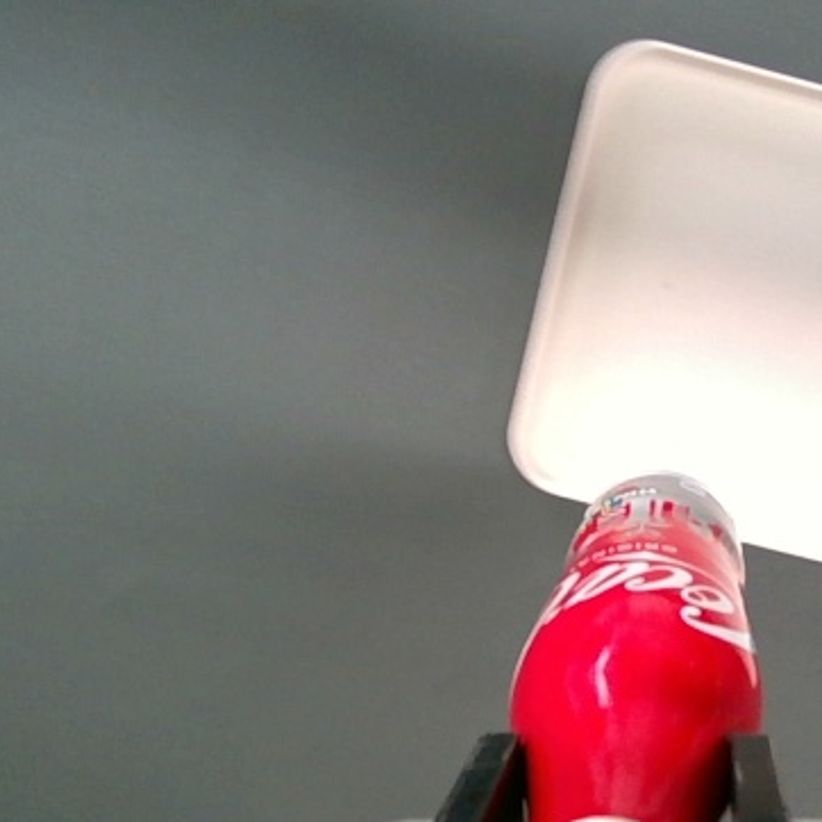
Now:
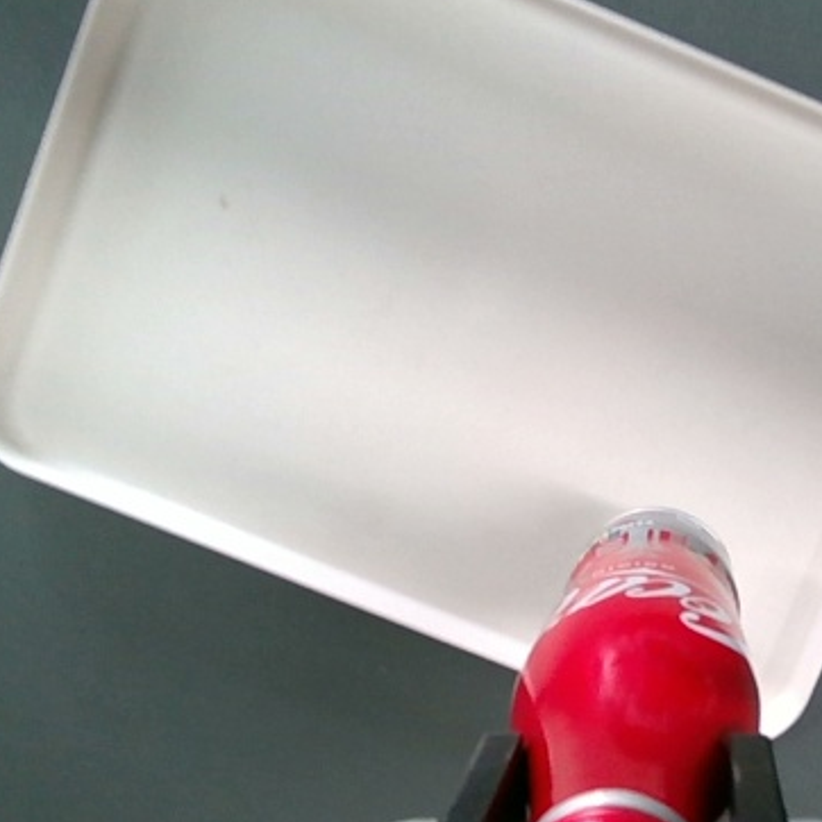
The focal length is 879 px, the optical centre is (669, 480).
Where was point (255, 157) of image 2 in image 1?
[687, 252]
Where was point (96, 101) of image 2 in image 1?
[574, 229]
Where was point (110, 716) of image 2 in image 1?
hidden
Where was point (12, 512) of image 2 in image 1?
[544, 523]
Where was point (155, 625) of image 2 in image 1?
hidden
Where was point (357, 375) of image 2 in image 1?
[774, 396]
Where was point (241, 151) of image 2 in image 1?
[677, 249]
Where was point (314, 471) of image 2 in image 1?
[750, 466]
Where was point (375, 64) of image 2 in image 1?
[765, 174]
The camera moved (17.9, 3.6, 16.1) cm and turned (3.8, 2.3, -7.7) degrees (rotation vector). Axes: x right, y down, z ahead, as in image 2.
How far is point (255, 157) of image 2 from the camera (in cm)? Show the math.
In image 1: (687, 252)
Lens distortion: small
With the camera's turn undone = (687, 252) rotated by (-3.8, -2.3, 7.7) degrees = (678, 315)
Disparity in x = 678 − 255 = 423 px
Pixels from centre = 678 − 669 = 9 px
Depth = (focal length × move right − pixels from centre × move ahead) / disparity = (879 × 17.9 − 9 × 16.1) / 423 = (15734.1 − 144.9) / 423 = 15589.2 / 423 = 36.9 cm
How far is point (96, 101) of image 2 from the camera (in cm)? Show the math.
In image 1: (574, 229)
Lens distortion: small
With the camera's turn undone = (574, 229) rotated by (-3.8, -2.3, 7.7) degrees = (570, 277)
Disparity in x = 570 − 96 = 474 px
Pixels from centre = 570 − 669 = -99 px
Depth = (focal length × move right − pixels from centre × move ahead) / disparity = (879 × 17.9 − (-99) × 16.1) / 474 = (15734.1 − (-1593.9)) / 474 = 17328 / 474 = 36.6 cm
